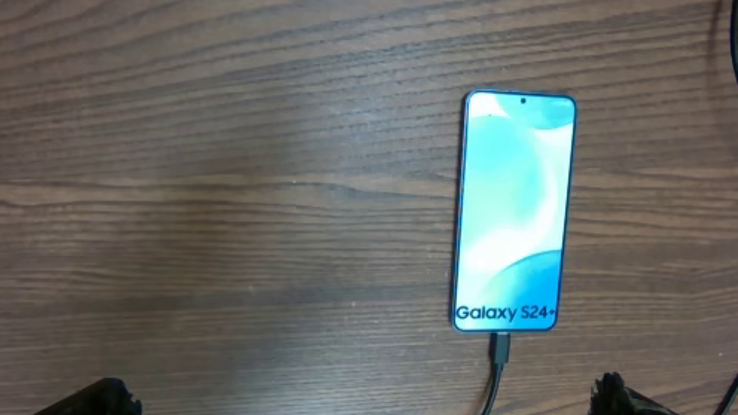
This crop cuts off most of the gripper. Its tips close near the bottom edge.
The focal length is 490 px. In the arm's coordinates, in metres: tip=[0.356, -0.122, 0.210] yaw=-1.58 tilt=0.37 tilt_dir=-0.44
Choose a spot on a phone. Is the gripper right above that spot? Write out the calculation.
Phone: at (518, 122)
Going straight down, the gripper lands at: (311, 247)
Error right in the picture: about 0.130 m
Error up in the picture: about 0.081 m
Picture right, in the arm's axes = (cos(yaw), sin(yaw)) = (cos(-1.58), sin(-1.58)) = (-0.009, -1.000)
Picture up, in the arm's axes = (-sin(yaw), cos(yaw)) = (1.000, -0.009)
Move = error right * picture right + error up * picture up = 0.130 * (-0.009, -1.000) + 0.081 * (1.000, -0.009) = (0.080, -0.131) m
Target = tip + move = (0.356, -0.122) + (0.080, -0.131) = (0.436, -0.253) m
Distance to move = sqrt(0.080^2 + (-0.131)^2) = 0.153 m
Lined up (within 0.02 m)? 0.153 >= 0.02, so no
